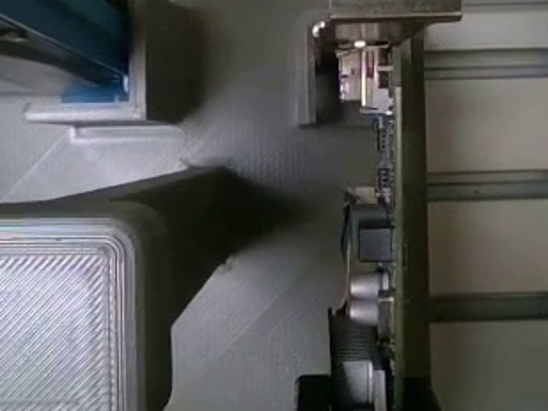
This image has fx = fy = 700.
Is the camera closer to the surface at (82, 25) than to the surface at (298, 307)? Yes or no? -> yes
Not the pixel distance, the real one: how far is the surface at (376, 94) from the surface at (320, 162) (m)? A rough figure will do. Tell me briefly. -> Roughly 0.08 meters.
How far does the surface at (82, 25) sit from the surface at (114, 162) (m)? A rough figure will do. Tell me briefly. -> About 0.07 meters, straight-line.
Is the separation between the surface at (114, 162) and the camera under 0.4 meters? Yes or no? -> yes
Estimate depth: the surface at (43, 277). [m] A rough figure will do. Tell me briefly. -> Its depth is about 0.08 meters.
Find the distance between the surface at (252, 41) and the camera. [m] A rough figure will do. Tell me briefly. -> It's about 0.22 meters away.
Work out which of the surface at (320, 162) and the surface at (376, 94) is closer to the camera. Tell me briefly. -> The surface at (376, 94) is the nearer one.
